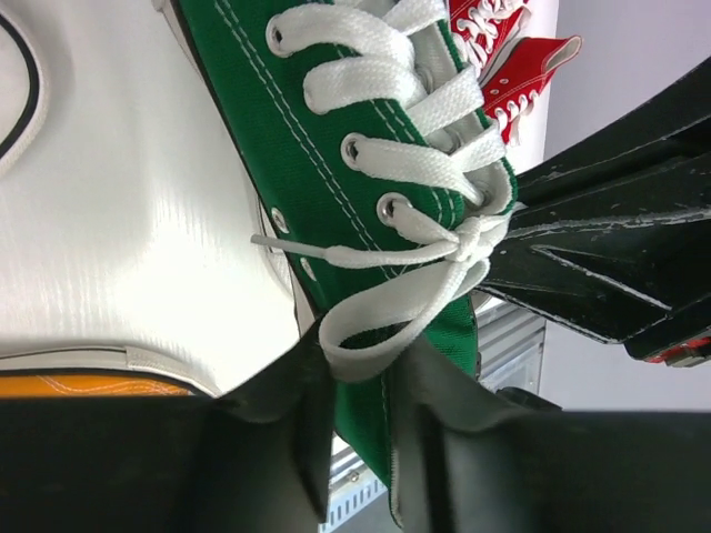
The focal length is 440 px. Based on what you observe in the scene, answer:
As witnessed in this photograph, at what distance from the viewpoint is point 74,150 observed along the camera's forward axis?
23.3 centimetres

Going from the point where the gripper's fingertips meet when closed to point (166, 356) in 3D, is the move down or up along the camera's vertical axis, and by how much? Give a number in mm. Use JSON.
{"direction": "down", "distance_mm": 40}

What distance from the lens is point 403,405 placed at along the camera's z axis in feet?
0.237

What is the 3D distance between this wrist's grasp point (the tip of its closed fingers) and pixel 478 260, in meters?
0.050

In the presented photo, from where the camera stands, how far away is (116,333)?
0.265 meters

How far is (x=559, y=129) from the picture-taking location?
2.084 ft

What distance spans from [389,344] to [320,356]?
1.7 cm

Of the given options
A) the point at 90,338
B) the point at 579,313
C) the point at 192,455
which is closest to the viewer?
the point at 192,455

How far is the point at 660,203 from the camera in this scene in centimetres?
10.8

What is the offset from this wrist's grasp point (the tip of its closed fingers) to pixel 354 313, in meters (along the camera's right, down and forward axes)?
(-0.003, -0.007, -0.034)

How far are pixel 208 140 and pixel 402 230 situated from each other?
0.706 ft

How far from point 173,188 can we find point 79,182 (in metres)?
0.052

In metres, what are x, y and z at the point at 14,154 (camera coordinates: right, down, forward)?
(-0.157, -0.051, 0.195)

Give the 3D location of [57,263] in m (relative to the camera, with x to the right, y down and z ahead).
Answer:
(-0.168, -0.002, 0.237)

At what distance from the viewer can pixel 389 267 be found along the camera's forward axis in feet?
0.388

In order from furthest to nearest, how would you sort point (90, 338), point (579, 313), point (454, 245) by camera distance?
point (90, 338)
point (579, 313)
point (454, 245)

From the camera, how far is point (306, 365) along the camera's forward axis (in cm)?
9.6

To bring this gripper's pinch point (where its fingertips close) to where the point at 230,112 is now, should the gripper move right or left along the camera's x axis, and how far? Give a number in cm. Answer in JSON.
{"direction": "left", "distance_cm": 3.7}

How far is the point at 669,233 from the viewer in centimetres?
12.6

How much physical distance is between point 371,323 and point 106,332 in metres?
0.217

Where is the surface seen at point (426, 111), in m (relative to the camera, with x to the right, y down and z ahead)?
(0.016, -0.039, 0.108)

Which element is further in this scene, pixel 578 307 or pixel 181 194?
pixel 181 194

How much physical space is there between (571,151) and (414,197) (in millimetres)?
53

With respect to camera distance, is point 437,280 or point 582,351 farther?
point 582,351

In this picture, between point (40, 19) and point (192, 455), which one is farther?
point (40, 19)

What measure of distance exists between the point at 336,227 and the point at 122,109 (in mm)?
195

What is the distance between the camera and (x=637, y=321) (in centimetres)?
14.3
